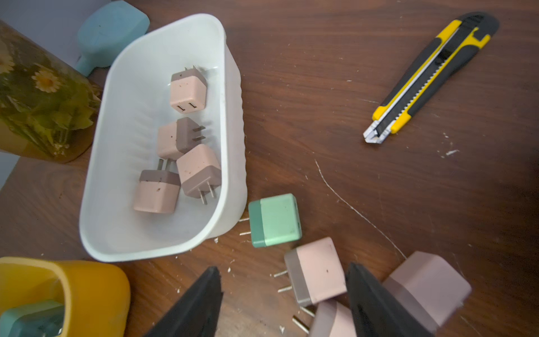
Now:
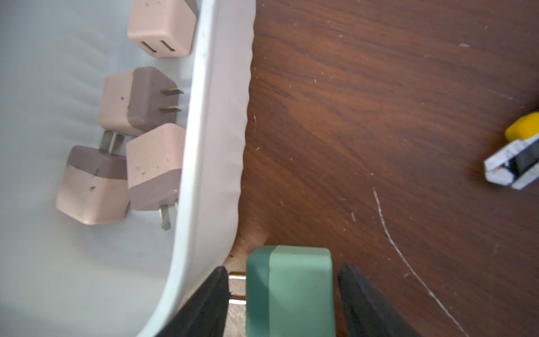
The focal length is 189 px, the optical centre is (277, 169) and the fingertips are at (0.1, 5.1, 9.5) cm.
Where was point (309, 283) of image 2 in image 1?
[282, 206]
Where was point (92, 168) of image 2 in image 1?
[157, 178]
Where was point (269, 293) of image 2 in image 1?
[261, 215]
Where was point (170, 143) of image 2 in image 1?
[203, 153]
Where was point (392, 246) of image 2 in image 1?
[328, 187]
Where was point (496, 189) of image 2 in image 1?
[374, 146]
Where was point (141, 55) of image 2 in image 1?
[176, 113]
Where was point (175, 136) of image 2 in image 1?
[205, 149]
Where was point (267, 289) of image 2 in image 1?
[260, 214]
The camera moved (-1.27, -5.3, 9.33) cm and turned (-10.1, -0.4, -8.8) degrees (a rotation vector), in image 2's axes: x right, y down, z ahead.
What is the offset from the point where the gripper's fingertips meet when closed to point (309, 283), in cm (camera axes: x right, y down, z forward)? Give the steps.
In image 1: (282, 206)
Lens distortion: small
Without the rotation = (282, 206) rotated by (10.1, 0.4, 8.8) degrees = (280, 173)
Disparity in y = 173 - 283 = -110 px
Pixels from centre = 173 - 169 = 4 px
Depth = (focal length × move down - pixels from centre × move ahead) / disparity = (189 × (-5.3) - 4 × 9.33) / (-110) = (-1001.7 - 37.32) / (-110) = -1039.02 / (-110) = 9.4 cm
Right of the camera ≈ 1.6 cm
Down from the camera ≈ 5.3 cm
Offset = (right, down, depth) - fingertips = (1.6, 5.3, 9.4) - (0.1, 5.1, 9.5) = (1.5, 0.2, -0.1) cm
Between the fingers? yes
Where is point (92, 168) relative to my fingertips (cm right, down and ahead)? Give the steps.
In image 1: (157, 178)
Lens distortion: small
Without the rotation = (157, 178) rotated by (10.1, 0.4, 8.8) degrees = (160, 126)
Disparity in x = 160 - 92 = 68 px
Pixels from centre = 160 - 277 = -117 px
Depth = (focal length × move right - pixels from centre × move ahead) / disparity = (189 × (-1.27) - (-117) × 9.33) / 68 = (-240.03 - (-1091.61)) / 68 = 851.58 / 68 = 12.5 cm
Right of the camera = (x - centre x) × depth / focal length = (92 - 277) × 12.5 / 189 = -12.2 cm
Down from the camera = (y - centre y) × depth / focal length = (168 - 169) × 12.5 / 189 = -0.1 cm
Offset = (right, down, depth) - fingertips = (-12.2, -0.1, 12.5) - (0.1, 5.1, 9.5) = (-12.3, -5.2, 3.0) cm
Between the fingers? no
